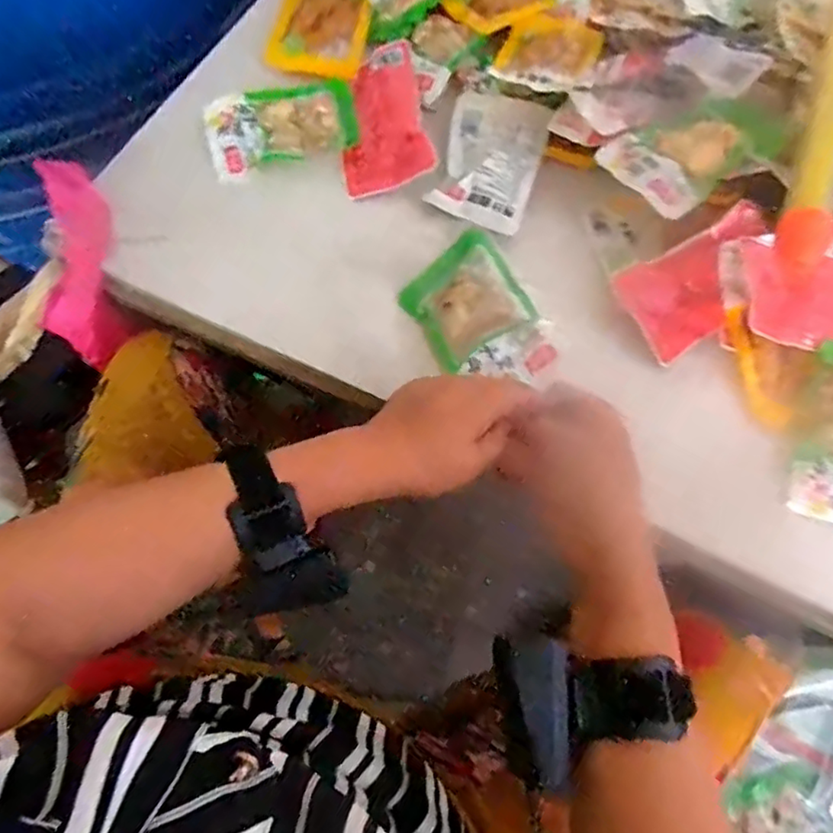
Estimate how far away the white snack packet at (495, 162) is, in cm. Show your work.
Endpoints: (517, 98), (473, 224)
Real size: about 11.0 cm
Size in pixels = sqrt((517 - 473)^2 + (224 - 98)^2) = 133 px
Focal length: about 610 px
Depth = focal length * real size / size in pixels = 610 * 11.0 / 133 = 50.5 cm
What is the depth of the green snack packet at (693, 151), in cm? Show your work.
Endpoints: (623, 185), (767, 104)
Real size: about 12.5 cm
Size in pixels = sqrt((767 - 623)^2 + (185 - 104)^2) = 165 px
Depth = focal length * real size / size in pixels = 610 * 12.5 / 165 = 46.2 cm
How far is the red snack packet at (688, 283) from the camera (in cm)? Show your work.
Endpoints: (625, 311), (765, 223)
Real size: about 12.5 cm
Size in pixels = sqrt((765 - 625)^2 + (311 - 223)^2) = 165 px
Depth = focal length * real size / size in pixels = 610 * 12.5 / 165 = 46.2 cm
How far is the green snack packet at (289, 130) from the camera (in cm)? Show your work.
Endpoints: (207, 145), (353, 103)
Real size: about 12.6 cm
Size in pixels = sqrt((353 - 207)^2 + (145 - 103)^2) = 152 px
Depth = focal length * real size / size in pixels = 610 * 12.6 / 152 = 50.6 cm
